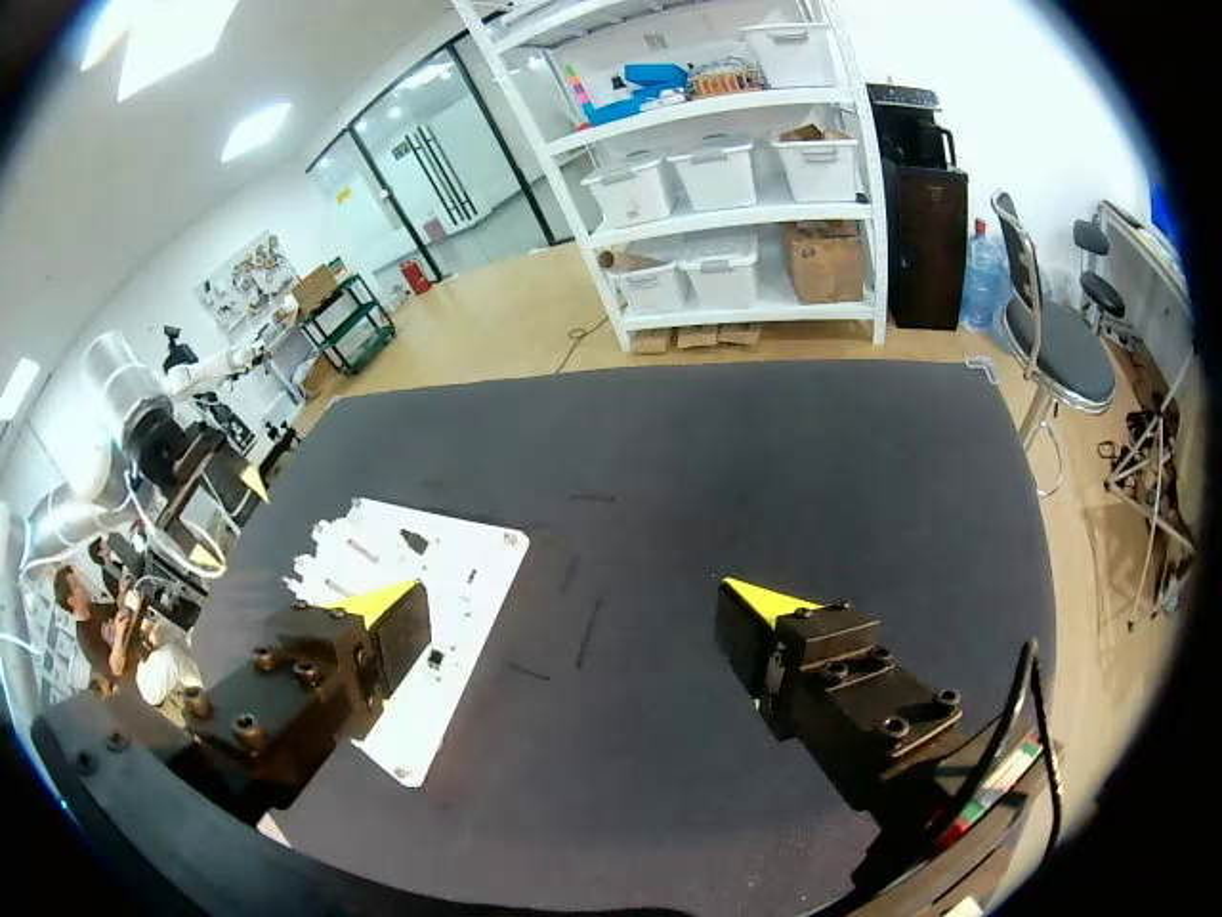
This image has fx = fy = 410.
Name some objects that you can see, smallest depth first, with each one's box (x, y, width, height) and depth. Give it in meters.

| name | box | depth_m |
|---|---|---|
| white board | [286, 499, 243, 288] | 0.355 |
| white plastic bin | [771, 136, 86, 67] | 0.877 |
| white plastic bin | [666, 134, 90, 78] | 1.045 |
| white metal shelf | [590, 176, 283, 72] | 1.061 |
| cardboard box | [783, 220, 80, 84] | 1.124 |
| white plastic bin | [582, 149, 94, 78] | 1.190 |
| white plastic bin | [678, 229, 80, 80] | 1.298 |
| white metal shelf | [621, 267, 253, 65] | 1.331 |
| cardboard box | [718, 323, 44, 23] | 1.477 |
| white plastic bin | [607, 241, 82, 74] | 1.483 |
| cardboard box | [678, 325, 40, 25] | 1.569 |
| cardboard box | [630, 329, 42, 26] | 1.661 |
| cardboard box | [292, 266, 46, 49] | 2.695 |
| cardboard box | [300, 355, 42, 46] | 3.073 |
| red fire extinguisher | [401, 260, 31, 34] | 3.408 |

